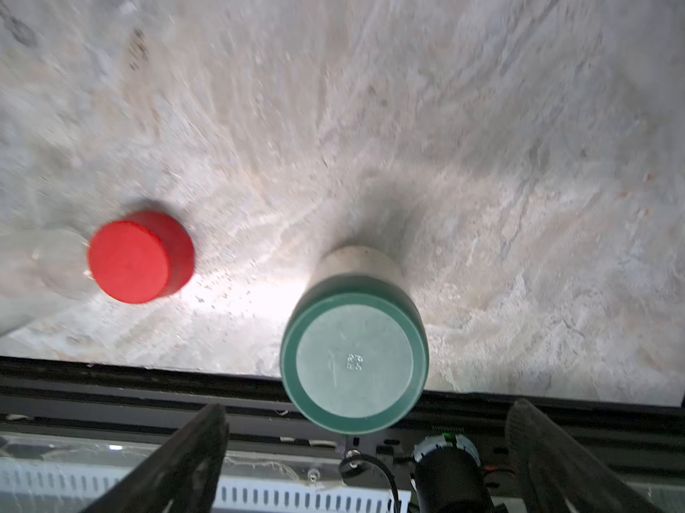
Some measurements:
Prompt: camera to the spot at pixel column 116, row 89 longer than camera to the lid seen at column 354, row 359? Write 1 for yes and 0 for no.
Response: 1

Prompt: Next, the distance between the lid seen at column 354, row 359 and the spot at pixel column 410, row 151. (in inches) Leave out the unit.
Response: 6.6

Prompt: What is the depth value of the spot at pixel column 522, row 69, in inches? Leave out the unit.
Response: 8.7

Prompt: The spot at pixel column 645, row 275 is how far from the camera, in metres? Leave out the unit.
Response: 0.254

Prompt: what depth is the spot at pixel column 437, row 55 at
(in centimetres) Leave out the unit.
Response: 22.2

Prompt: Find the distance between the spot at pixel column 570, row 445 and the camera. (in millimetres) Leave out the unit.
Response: 70

